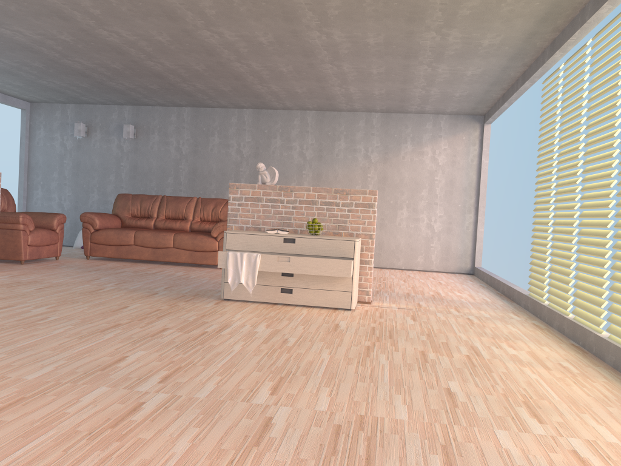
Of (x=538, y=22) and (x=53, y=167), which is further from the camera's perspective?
(x=53, y=167)

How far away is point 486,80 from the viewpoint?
20.5 feet

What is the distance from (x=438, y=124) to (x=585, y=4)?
441cm

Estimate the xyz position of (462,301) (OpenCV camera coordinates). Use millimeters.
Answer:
(1555, 698, 5504)

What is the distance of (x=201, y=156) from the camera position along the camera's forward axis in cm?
898

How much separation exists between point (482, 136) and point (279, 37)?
436 cm

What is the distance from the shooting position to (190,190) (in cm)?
902

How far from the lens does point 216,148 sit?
8.93 metres

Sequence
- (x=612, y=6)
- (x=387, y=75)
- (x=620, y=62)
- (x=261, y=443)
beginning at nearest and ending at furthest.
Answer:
(x=261, y=443), (x=620, y=62), (x=612, y=6), (x=387, y=75)

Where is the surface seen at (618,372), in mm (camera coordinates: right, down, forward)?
(1755, 794, 3066)

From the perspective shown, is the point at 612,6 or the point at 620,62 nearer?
the point at 620,62

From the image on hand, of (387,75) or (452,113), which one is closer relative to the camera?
(387,75)

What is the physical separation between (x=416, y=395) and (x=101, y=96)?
301 inches

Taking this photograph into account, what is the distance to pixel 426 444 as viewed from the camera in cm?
192

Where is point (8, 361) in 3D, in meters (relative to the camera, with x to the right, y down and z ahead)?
(-1.47, 0.63, 2.62)

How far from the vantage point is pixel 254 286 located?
445 cm

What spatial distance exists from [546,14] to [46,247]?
6183 mm

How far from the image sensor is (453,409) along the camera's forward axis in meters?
2.30

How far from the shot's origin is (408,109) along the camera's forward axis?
816 centimetres

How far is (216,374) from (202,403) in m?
0.41

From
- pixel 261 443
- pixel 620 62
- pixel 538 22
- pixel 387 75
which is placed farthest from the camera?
pixel 387 75

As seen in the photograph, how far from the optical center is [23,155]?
935 cm

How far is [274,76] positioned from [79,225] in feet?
15.8
